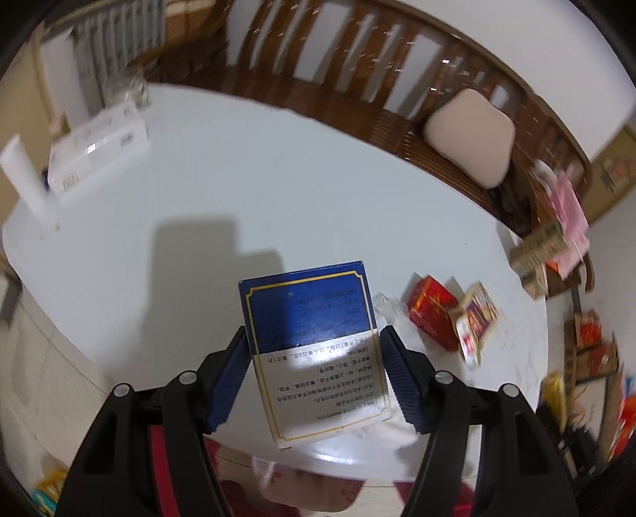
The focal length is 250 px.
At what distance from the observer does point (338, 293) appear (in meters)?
0.111

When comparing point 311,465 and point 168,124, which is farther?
point 168,124

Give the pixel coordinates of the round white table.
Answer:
(278, 191)

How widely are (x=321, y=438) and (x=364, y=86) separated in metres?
1.204

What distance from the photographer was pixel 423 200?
0.358m

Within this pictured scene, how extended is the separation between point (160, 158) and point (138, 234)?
0.132 meters

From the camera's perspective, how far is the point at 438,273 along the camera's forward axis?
302mm

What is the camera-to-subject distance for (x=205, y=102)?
351 mm

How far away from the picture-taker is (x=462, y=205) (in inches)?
15.33

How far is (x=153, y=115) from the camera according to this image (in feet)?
1.018

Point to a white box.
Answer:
(95, 155)

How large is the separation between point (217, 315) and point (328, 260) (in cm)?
13.1

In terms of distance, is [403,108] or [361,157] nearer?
[361,157]

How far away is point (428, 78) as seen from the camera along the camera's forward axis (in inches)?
31.69

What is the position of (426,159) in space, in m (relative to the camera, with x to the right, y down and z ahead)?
(0.449, -0.438, 0.849)

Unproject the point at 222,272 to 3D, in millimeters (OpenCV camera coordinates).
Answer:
(-95, 5, 235)

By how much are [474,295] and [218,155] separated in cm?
38.3

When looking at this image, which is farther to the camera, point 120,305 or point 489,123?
point 489,123

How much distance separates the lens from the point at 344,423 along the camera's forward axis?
0.323ft
